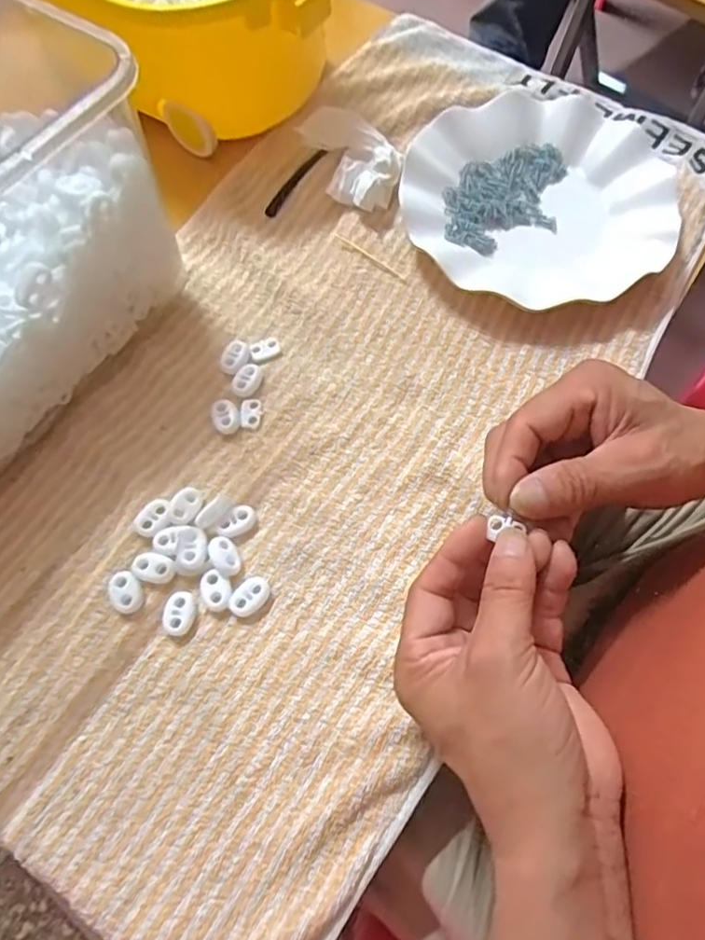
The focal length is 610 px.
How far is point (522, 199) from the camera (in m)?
0.412
